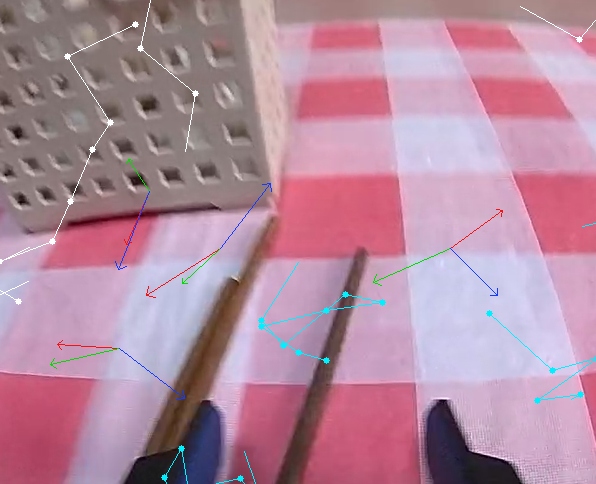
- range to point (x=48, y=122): 20.1 cm.
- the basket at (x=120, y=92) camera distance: 19.1 cm.
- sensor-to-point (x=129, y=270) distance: 21.3 cm.
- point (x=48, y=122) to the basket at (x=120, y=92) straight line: 4.0 cm.
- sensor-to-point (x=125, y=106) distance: 19.6 cm.
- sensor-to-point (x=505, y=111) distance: 27.9 cm.
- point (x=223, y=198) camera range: 22.7 cm.
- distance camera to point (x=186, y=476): 8.5 cm.
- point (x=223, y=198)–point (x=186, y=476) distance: 15.6 cm.
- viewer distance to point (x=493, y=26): 39.6 cm.
